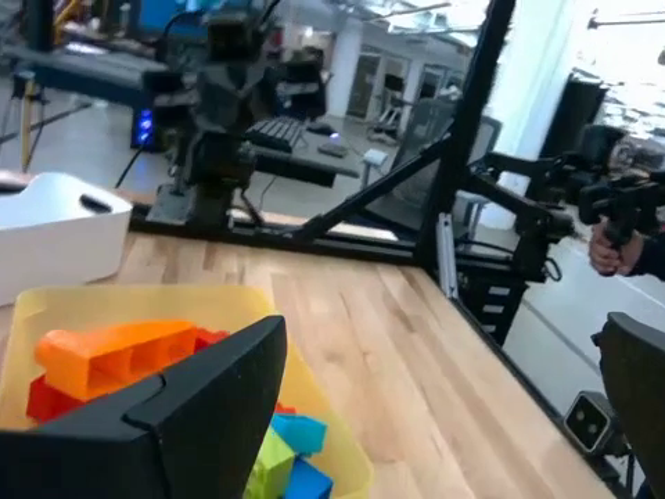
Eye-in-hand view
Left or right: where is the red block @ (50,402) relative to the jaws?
Left.

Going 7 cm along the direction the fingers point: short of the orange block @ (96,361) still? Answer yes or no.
Yes.

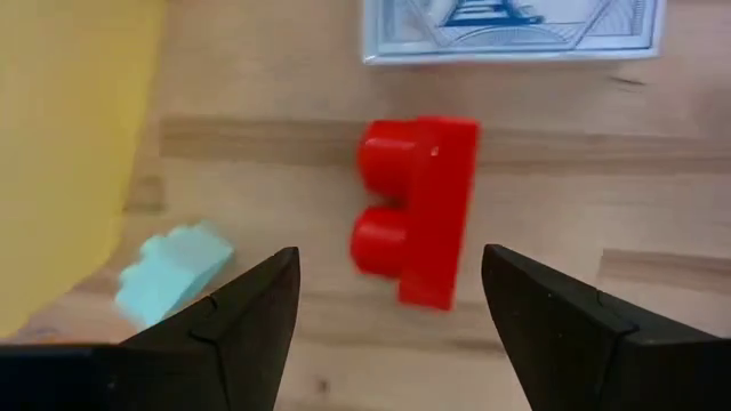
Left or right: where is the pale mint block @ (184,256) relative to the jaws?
Left.

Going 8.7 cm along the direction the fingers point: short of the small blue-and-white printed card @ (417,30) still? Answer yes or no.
No.

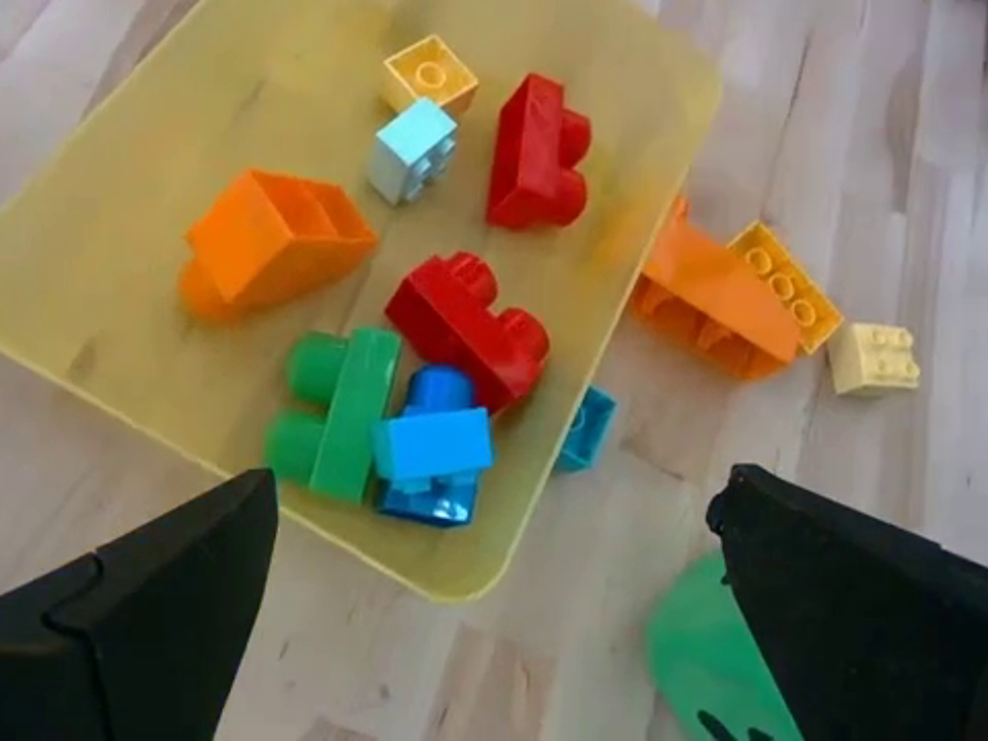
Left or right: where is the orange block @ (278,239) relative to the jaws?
Left.

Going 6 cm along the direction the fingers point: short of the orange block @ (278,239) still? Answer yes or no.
Yes.

